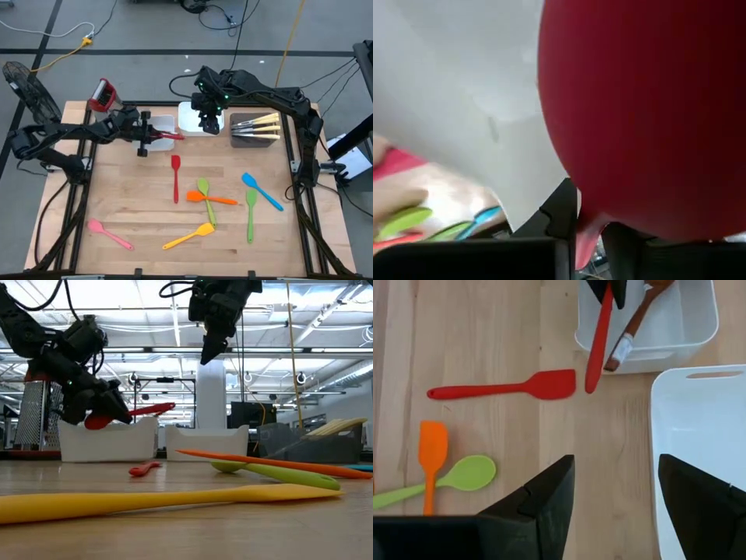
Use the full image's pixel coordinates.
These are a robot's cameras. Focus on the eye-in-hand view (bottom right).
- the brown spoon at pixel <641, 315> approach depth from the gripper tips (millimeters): 217
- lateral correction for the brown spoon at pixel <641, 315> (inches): right by 1.8
